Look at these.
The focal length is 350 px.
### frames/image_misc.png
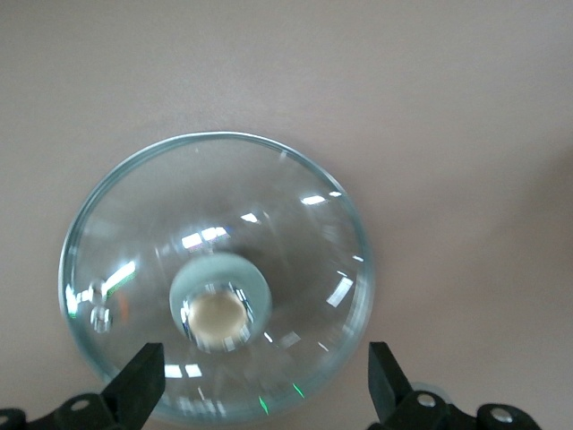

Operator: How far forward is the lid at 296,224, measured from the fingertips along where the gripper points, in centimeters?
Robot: Something like 11.7 centimetres.
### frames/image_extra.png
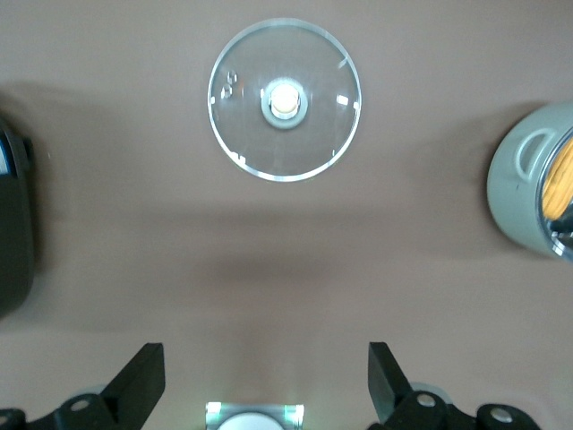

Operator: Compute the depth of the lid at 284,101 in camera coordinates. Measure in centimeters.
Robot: That's 52.9 centimetres.
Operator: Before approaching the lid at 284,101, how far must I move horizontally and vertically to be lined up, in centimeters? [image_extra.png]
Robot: 0.2 centimetres right and 21.0 centimetres up.
